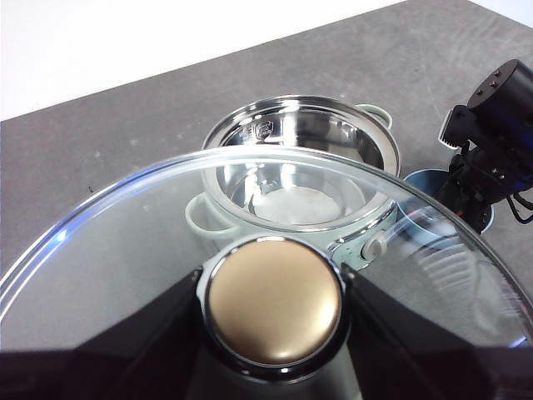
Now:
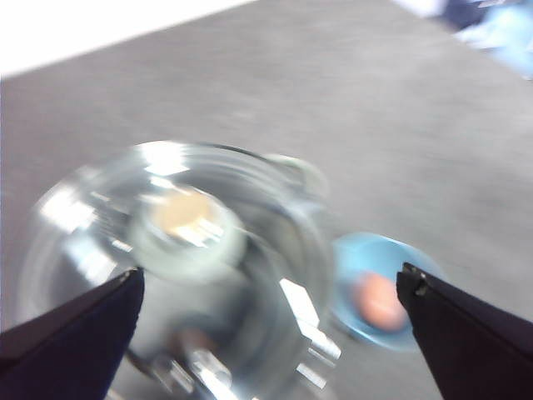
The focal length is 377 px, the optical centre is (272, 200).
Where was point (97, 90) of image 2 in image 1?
[235, 79]
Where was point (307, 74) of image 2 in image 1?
[397, 67]
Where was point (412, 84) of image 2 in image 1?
hidden
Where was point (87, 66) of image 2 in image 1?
[228, 63]
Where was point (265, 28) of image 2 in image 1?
[364, 35]
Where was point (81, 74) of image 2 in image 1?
[224, 69]
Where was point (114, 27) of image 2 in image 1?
[249, 37]
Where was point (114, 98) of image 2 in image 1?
[246, 84]
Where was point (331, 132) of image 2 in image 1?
[412, 109]
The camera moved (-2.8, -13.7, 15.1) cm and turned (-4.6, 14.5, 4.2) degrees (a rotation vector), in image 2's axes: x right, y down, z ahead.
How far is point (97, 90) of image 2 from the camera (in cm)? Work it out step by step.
Same point in image 1: (235, 79)
Lens distortion: small
Without the rotation = (235, 79) rotated by (4.6, -14.5, -4.2) degrees = (120, 43)
Disparity in y = 43 - 90 = -47 px
Pixels from centre = 43 - 200 = -157 px
Depth = (focal length · move down - pixels from centre · move ahead) / disparity = (377 · (-13.7) - (-157) · 15.1) / (-47) = (-5164.9 - (-2370.7)) / (-47) = -2794.2 / (-47) = 59.5 cm
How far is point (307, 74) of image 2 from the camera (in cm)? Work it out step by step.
Same point in image 1: (397, 67)
Lens distortion: small
Without the rotation = (397, 67) rotated by (4.6, -14.5, -4.2) degrees = (289, 34)
Disparity in y = 34 - 74 = -40 px
Pixels from centre = 34 - 200 = -166 px
Depth = (focal length · move down - pixels from centre · move ahead) / disparity = (377 · (-13.7) - (-166) · 15.1) / (-40) = (-5164.9 - (-2506.6)) / (-40) = -2658.3 / (-40) = 66.5 cm
